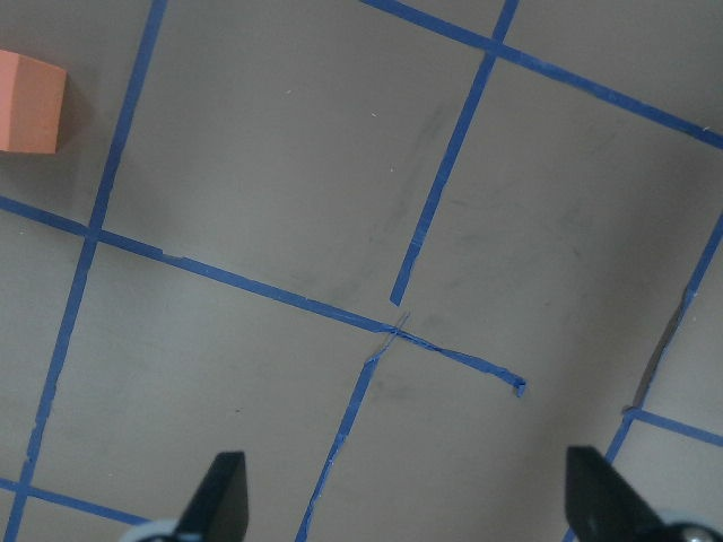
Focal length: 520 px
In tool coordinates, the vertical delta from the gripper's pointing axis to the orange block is 6.4 inches up.
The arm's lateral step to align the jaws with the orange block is 9.3 inches left.
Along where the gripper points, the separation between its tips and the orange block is 8.0 inches.
